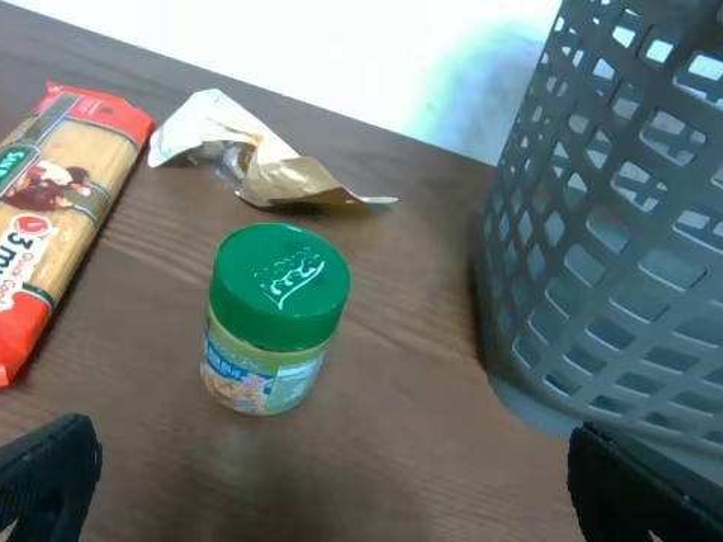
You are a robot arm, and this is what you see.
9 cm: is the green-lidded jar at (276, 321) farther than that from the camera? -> yes
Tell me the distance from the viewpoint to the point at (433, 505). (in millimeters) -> 256 mm
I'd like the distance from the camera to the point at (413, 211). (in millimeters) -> 478 mm
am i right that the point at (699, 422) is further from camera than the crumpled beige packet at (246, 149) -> no
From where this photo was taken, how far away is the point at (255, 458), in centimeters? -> 24.4 cm
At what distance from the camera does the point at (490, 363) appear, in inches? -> 13.2 in
